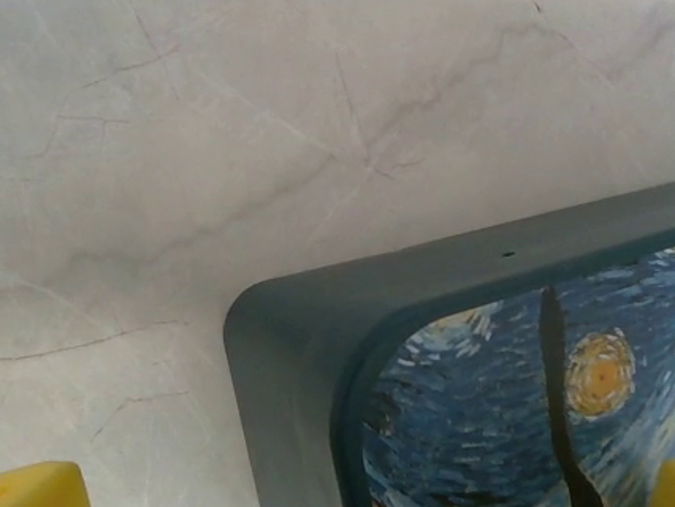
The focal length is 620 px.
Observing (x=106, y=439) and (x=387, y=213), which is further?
(x=387, y=213)

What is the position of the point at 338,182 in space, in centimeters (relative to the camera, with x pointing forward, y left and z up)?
(15.1, 0.0, 1.7)

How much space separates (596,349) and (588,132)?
4.54 inches

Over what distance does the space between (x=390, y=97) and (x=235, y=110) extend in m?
0.040

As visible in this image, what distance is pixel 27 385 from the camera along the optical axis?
127 mm

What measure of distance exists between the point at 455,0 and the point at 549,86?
1.46 inches

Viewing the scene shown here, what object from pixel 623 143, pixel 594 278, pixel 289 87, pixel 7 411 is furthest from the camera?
pixel 623 143

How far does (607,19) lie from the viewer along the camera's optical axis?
0.183 meters

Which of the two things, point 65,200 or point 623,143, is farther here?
point 623,143

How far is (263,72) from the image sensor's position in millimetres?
144

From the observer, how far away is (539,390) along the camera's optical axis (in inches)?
3.19

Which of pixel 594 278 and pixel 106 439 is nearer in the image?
pixel 594 278

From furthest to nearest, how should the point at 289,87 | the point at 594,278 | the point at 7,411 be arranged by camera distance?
the point at 289,87, the point at 7,411, the point at 594,278

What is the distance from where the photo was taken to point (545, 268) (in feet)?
0.268

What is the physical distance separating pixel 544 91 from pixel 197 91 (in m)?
0.097

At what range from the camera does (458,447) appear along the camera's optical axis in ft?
0.252

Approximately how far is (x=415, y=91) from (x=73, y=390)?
10.6cm

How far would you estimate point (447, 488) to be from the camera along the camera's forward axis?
0.251 ft

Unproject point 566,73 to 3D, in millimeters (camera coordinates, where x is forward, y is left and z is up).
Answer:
(178, -66, 52)

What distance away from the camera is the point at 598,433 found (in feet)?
0.279

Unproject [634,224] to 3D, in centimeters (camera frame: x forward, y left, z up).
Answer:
(10.4, -5.1, 0.5)

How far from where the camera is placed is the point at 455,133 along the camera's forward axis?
164 millimetres
